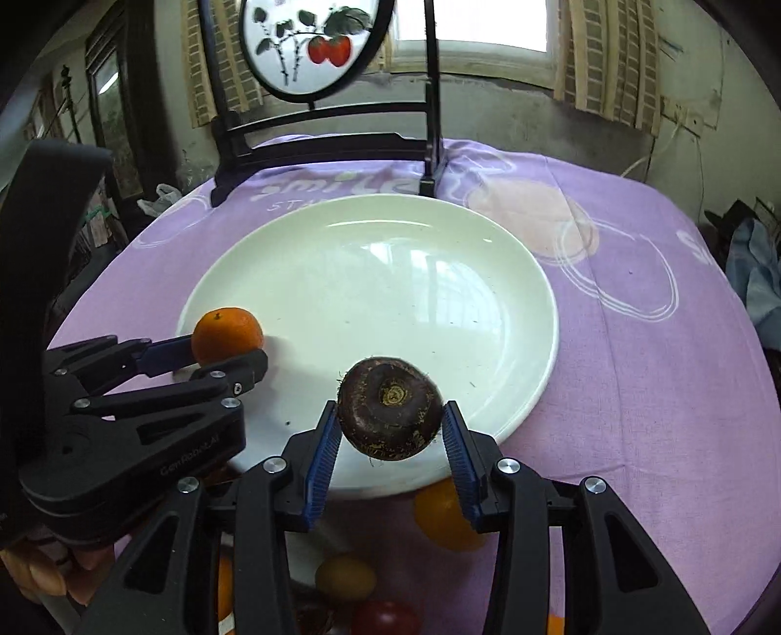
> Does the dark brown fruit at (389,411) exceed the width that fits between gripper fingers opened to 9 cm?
no
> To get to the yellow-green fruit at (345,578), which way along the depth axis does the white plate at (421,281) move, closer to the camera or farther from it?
closer
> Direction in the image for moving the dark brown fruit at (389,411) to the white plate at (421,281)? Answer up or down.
up
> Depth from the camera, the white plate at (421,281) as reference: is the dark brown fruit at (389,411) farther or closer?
closer
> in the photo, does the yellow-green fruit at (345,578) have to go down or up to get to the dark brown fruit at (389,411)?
up
